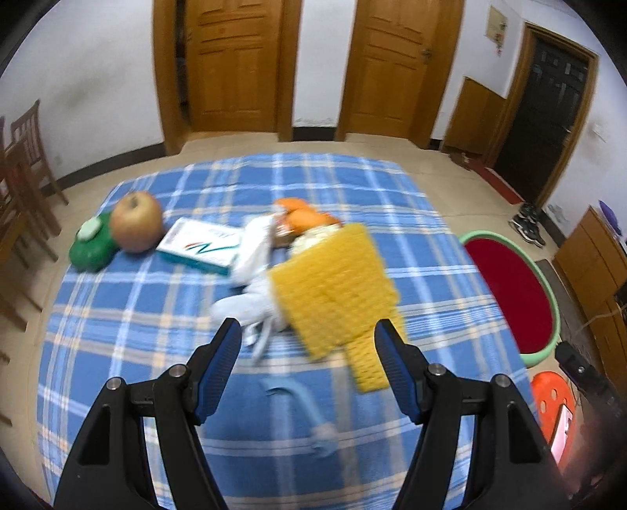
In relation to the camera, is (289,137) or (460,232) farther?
(289,137)

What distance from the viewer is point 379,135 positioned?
2034mm

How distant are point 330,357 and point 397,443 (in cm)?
9.4

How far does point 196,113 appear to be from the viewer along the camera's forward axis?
165.5 cm

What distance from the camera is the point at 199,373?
0.236ft

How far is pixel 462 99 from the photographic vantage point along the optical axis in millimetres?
1567

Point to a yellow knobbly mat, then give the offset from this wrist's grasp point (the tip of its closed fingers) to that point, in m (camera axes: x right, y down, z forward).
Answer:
[337,290], offset (0.019, -0.013, 0.039)

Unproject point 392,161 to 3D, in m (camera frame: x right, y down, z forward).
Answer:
(0.635, -0.765, 1.694)

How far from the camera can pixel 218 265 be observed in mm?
215

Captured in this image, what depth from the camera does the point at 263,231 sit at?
0.217 metres

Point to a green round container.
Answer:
[92,245]

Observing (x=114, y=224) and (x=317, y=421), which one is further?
(x=114, y=224)

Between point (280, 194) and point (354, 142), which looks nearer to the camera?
point (280, 194)

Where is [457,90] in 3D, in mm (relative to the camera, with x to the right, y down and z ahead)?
(1369, -1567, 1514)

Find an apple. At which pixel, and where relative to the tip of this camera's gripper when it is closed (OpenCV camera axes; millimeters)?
(137, 228), offset (-179, -67, 71)

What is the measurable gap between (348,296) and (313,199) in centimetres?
18.0

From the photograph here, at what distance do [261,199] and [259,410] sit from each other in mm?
248

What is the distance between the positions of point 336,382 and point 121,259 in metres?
0.270

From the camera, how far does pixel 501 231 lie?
1296 mm

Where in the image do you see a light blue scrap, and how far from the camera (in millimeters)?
[302,400], 160 millimeters

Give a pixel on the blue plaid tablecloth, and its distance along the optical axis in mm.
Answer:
(137, 306), 190 mm

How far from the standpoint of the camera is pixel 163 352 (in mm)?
168
